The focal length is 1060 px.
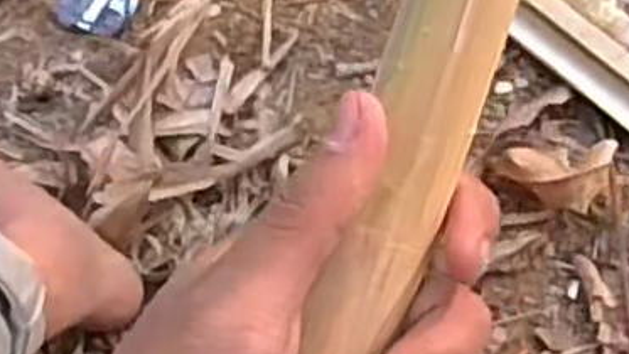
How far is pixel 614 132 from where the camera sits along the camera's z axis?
2.529ft

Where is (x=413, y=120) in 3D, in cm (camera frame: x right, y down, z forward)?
(2.5, -1.4, 26.3)

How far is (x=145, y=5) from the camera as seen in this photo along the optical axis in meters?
0.838

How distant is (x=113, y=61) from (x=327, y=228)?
59.8 centimetres

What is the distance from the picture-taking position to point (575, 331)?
0.719m

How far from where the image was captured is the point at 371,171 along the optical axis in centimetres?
25.7

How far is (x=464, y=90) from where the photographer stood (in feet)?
0.870

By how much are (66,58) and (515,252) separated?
1.216ft

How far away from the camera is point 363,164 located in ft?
0.838

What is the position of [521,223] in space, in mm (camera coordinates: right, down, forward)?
(148, 33, 752)

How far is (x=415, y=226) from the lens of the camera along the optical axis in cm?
27.1

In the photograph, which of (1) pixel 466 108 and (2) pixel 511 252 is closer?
(1) pixel 466 108

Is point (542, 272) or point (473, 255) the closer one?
point (473, 255)

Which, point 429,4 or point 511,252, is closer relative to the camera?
point 429,4

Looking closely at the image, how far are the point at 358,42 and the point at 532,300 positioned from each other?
0.241 meters

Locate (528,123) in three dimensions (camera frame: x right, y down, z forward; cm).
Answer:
(16.0, -3.9, 78.5)

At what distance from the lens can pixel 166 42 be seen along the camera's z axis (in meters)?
0.795

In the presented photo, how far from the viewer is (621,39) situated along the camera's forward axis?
0.787 m

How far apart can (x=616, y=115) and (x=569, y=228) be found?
0.094 m

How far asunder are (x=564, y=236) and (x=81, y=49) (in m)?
0.391

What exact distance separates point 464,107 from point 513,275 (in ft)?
1.603
